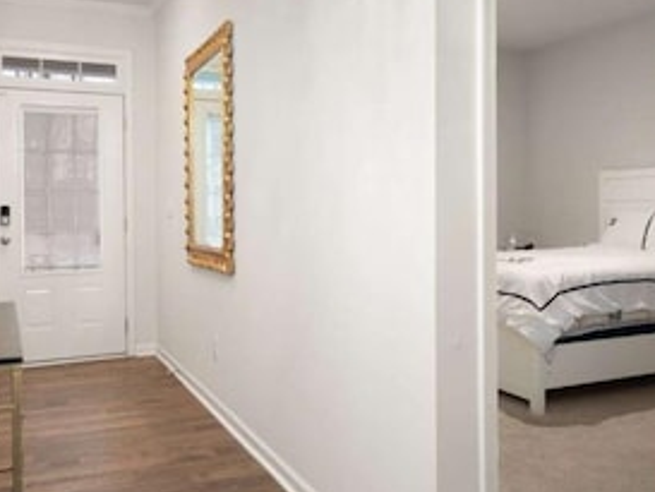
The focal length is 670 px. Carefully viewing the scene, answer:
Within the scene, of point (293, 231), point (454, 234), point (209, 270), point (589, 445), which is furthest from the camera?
point (209, 270)

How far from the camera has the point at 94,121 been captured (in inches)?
206

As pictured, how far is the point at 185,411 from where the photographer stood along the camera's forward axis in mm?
3979

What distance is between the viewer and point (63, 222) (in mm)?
5201

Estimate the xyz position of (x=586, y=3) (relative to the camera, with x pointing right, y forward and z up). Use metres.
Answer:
(2.27, 5.72, 2.13)

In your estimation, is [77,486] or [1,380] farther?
[1,380]

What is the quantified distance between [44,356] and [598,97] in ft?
18.5

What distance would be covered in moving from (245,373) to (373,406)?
131 centimetres

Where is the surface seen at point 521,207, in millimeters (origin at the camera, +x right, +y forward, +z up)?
(2242, 7660, 462)

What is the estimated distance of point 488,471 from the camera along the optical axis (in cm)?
194

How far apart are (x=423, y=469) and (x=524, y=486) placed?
116 cm

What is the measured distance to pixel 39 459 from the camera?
3.23m

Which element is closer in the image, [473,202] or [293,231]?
[473,202]

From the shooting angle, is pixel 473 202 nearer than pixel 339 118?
Yes

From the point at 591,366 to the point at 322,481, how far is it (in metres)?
2.22

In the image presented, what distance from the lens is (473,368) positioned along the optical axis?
1926 mm

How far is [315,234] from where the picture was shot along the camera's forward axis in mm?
2609

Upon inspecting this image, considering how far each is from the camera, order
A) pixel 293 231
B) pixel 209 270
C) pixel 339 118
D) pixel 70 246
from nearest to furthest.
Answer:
pixel 339 118 < pixel 293 231 < pixel 209 270 < pixel 70 246

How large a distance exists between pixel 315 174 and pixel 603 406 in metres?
2.48

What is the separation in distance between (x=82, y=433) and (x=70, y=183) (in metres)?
2.29

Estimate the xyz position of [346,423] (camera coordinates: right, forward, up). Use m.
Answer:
(0.07, 2.39, -0.62)

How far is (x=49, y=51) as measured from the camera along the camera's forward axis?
504cm

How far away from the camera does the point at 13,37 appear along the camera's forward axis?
4.93m
